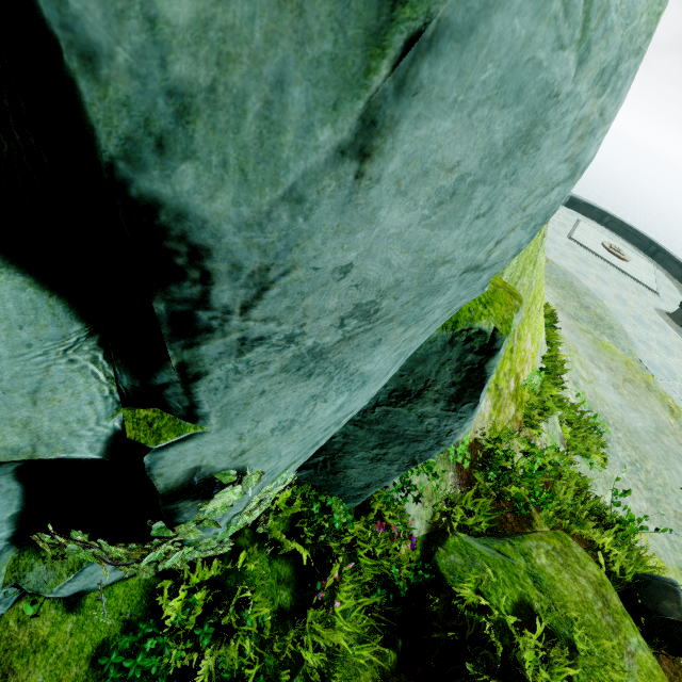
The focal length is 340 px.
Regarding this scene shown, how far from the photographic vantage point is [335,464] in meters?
3.45

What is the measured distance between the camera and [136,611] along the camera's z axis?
9.09 ft

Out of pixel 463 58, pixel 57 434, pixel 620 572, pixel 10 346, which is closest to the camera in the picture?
pixel 463 58

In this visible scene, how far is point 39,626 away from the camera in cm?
254

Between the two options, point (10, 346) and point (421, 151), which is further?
point (10, 346)

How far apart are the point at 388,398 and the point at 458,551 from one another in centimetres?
274

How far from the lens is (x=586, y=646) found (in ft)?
11.3

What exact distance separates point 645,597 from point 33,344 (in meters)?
6.47

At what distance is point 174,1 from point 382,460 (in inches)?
133

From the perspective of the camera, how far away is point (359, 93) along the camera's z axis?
2.36ft

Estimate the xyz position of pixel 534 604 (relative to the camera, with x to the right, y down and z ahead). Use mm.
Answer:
(2116, 2885, 3730)

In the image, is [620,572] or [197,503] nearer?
[197,503]

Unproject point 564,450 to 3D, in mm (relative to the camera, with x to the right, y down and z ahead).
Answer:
(4319, 2113, 6598)

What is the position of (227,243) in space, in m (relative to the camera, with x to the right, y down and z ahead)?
(-0.29, -0.25, 0.86)

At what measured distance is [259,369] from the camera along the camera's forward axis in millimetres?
1354

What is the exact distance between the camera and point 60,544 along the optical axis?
2102 millimetres

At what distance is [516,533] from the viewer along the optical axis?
4699 millimetres

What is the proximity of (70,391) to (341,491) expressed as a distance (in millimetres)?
3167

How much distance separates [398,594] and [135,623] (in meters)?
2.52

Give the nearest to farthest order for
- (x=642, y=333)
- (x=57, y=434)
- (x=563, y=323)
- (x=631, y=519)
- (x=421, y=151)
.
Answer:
(x=421, y=151), (x=57, y=434), (x=631, y=519), (x=563, y=323), (x=642, y=333)

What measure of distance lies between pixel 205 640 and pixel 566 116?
3977mm

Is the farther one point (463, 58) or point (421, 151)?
point (421, 151)

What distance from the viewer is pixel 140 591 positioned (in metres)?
2.85
